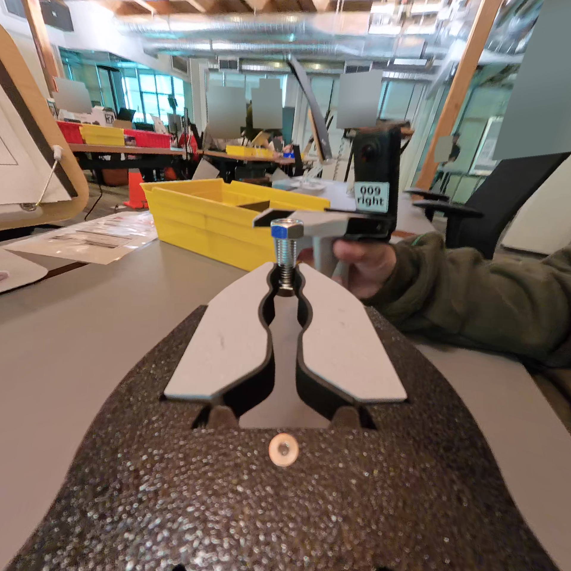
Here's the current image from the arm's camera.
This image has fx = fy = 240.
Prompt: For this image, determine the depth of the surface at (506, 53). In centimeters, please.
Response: 345.3

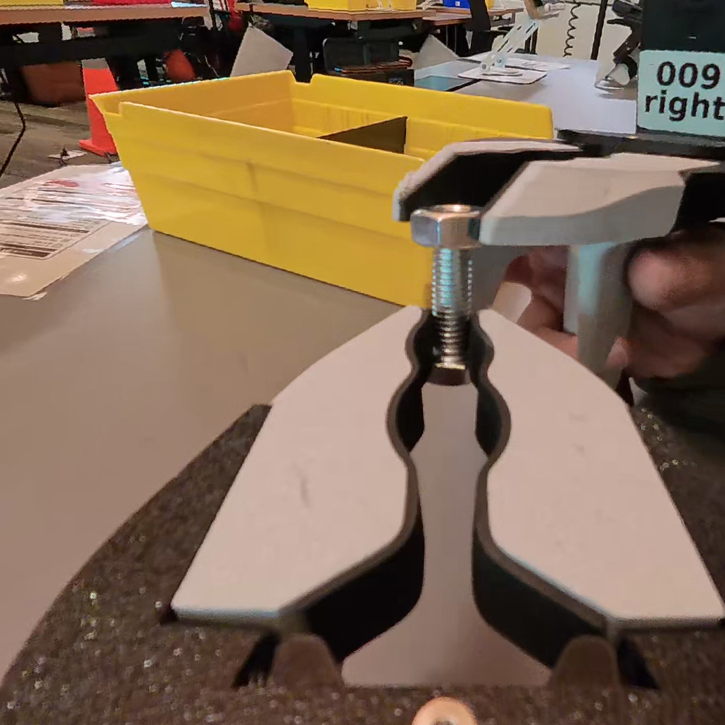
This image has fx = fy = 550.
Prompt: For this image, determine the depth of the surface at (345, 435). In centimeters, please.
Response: 8.9

